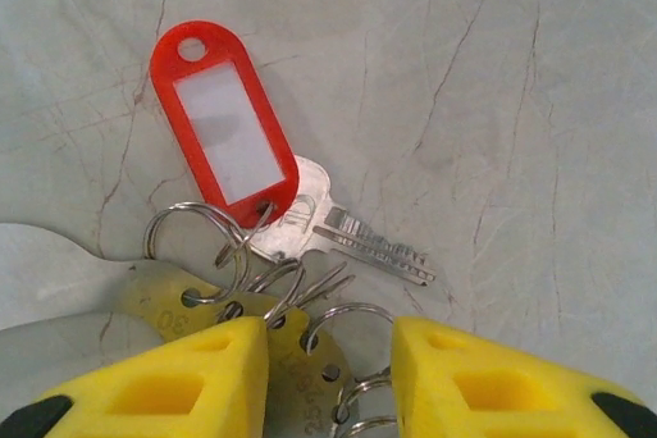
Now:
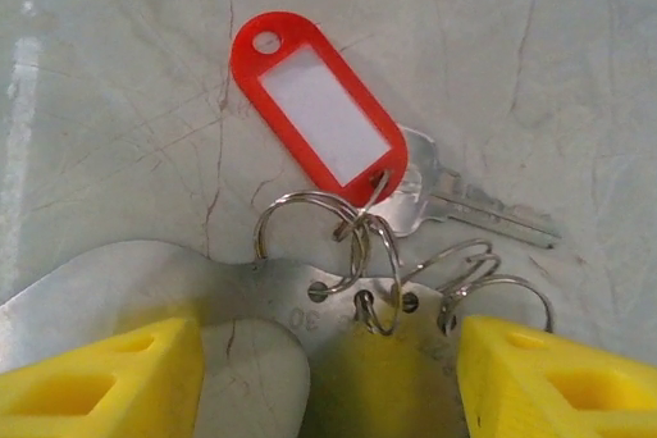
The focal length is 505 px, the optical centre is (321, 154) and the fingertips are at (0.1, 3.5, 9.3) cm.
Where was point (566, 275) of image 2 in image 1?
[435, 310]
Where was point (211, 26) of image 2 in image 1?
[140, 18]
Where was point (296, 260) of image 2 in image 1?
[178, 265]
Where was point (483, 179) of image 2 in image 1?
[376, 211]
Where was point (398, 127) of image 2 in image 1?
[296, 159]
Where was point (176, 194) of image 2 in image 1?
[75, 178]
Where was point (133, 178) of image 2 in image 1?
[34, 157]
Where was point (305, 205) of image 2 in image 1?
[198, 216]
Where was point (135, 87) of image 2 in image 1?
[51, 66]
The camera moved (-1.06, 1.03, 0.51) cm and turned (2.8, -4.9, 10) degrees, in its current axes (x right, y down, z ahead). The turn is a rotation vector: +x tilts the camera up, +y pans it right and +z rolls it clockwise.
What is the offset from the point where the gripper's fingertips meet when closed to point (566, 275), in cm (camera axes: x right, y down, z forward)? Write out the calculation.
Same point in image 1: (435, 310)
Lens distortion: small
Without the rotation = (435, 310) rotated by (-2.8, 4.9, -10) degrees = (512, 315)
Parallax in x = 512 − 566 = -54 px
Pixels from centre = 512 − 321 = 191 px
Depth = (focal length × move right − pixels from centre × move ahead) / parallax = (505 × (-1.06) − 191 × 0.51) / (-54) = (-535.3 − 97.41) / (-54) = -632.71 / (-54) = 11.7 cm
Right of the camera = (x − centre x) × depth / focal length = (566 − 321) × 11.7 / 505 = 5.7 cm
Down from the camera = (y − centre y) × depth / focal length = (275 − 154) × 11.7 / 505 = 2.8 cm
Offset = (right, down, depth) − fingertips = (5.7, 2.8, 11.7) − (0.1, 3.5, 9.3) = (5.6, -0.7, 2.4) cm
If I closed now, would that point be between the fingertips? no
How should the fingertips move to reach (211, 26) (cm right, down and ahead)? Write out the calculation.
Same point in image 1: (140, 18)
Lens distortion: small
Without the rotation = (140, 18) rotated by (-2.8, 4.9, -10) degrees = (171, 76)
Parallax in y = 76 − 26 = 50 px
Pixels from centre = 76 − 154 = -78 px
Depth = (focal length × move down − pixels from centre × move ahead) / parallax = (505 × 1.03 − (-78) × 0.51) / 50 = (520.15 − (-39.78)) / 50 = 559.93 / 50 = 11.2 cm
Right of the camera = (x − centre x) × depth / focal length = (211 − 321) × 11.2 / 505 = -2.4 cm
Down from the camera = (y − centre y) × depth / focal length = (26 − 154) × 11.2 / 505 = -2.8 cm
Offset = (right, down, depth) − fingertips = (-2.4, -2.8, 11.2) − (0.1, 3.5, 9.3) = (-2.5, -6.3, 1.9) cm
If I closed now, would that point be between the fingertips? no
